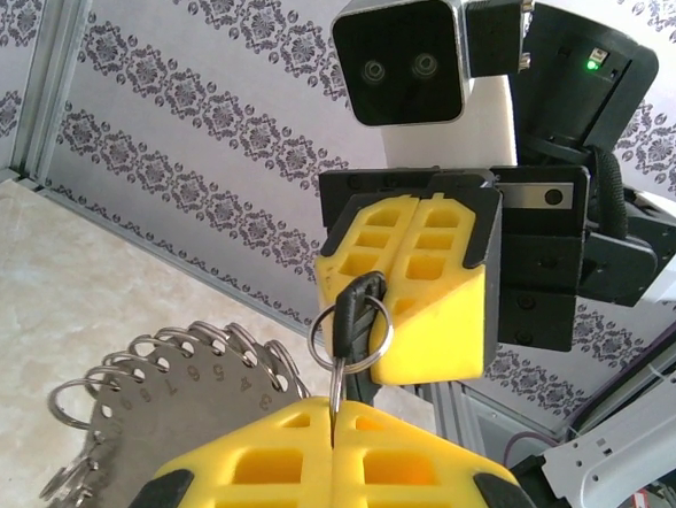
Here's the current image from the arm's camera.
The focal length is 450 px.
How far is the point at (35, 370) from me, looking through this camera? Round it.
17 inches

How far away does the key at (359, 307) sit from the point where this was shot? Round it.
4 inches

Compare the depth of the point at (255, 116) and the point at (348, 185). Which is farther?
The point at (255, 116)

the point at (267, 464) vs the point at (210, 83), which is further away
The point at (210, 83)

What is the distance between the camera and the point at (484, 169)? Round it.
7 inches

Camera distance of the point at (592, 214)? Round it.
9 inches

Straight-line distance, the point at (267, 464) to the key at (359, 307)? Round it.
2 inches

